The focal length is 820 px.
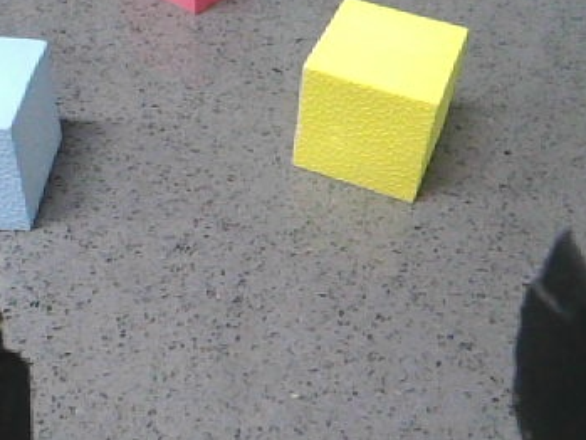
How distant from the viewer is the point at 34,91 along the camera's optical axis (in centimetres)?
33.9

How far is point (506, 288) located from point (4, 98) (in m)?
0.219

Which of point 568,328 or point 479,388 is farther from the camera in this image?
point 479,388

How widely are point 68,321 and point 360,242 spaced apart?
0.415 ft

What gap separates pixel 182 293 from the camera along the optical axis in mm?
337

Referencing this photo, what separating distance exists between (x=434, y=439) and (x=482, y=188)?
132 mm

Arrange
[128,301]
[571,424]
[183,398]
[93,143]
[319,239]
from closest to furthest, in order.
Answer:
1. [571,424]
2. [183,398]
3. [128,301]
4. [319,239]
5. [93,143]

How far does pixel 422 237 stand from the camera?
368 millimetres

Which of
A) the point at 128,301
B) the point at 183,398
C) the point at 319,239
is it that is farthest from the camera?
the point at 319,239

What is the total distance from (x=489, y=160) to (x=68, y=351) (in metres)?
0.216

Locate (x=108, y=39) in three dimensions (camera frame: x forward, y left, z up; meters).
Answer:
(0.450, 0.103, 0.100)

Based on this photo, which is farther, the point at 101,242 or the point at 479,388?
the point at 101,242

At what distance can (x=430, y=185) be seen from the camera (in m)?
0.390

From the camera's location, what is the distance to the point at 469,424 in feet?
1.017

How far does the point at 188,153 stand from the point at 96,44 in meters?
0.103

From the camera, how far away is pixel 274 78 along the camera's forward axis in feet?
1.436

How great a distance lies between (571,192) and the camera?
0.395m

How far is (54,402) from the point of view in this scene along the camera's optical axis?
301mm

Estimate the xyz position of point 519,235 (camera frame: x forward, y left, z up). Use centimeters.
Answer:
(37.3, -9.9, -0.6)

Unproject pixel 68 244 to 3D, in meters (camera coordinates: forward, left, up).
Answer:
(0.350, 0.096, -0.010)

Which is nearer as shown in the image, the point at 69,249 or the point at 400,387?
the point at 400,387

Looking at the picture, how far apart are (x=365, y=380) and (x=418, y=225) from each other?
0.084m

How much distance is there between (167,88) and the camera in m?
0.424
